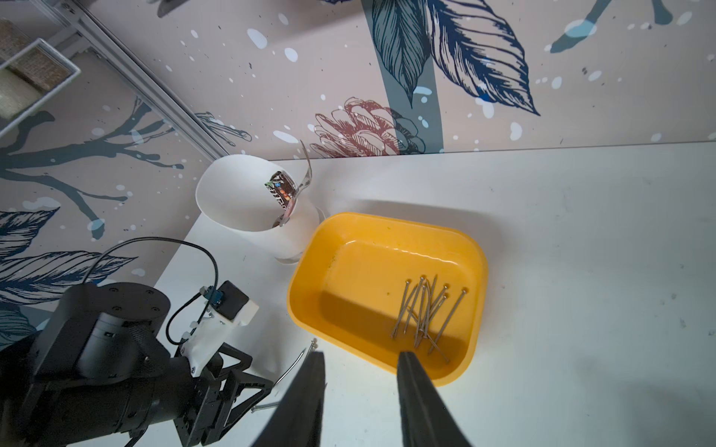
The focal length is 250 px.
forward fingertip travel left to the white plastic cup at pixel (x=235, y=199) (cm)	30.5
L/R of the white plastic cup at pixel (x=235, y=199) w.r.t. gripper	left
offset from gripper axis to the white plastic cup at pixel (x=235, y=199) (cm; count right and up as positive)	[-19.8, -6.1]
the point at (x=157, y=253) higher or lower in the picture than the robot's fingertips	higher
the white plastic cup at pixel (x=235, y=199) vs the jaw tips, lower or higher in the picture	higher
